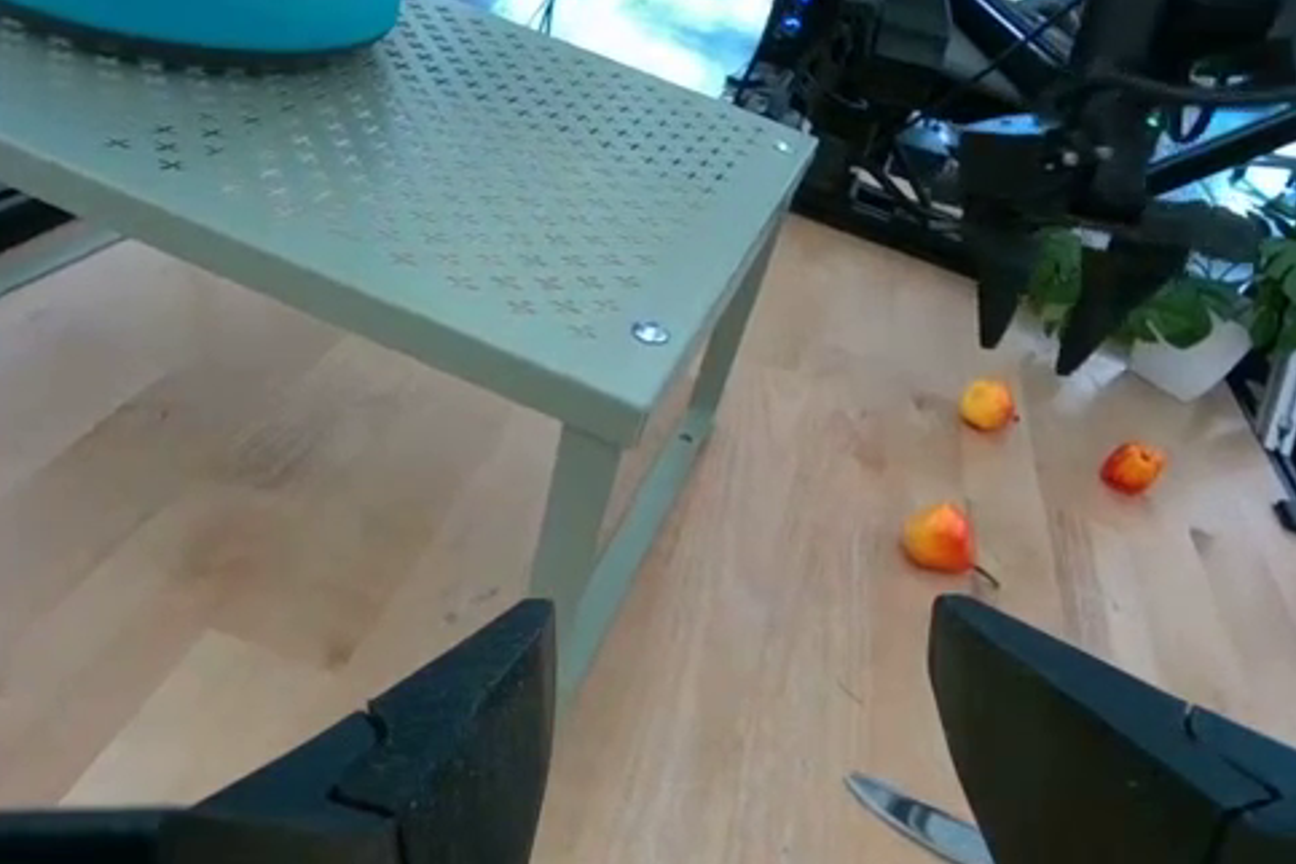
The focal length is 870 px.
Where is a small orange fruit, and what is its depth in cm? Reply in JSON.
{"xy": [935, 532], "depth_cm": 40.2}
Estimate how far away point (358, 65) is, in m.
0.29
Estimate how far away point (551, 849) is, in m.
0.27
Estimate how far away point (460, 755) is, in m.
0.07
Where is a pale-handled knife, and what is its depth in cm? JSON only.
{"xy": [953, 841], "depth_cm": 30.3}
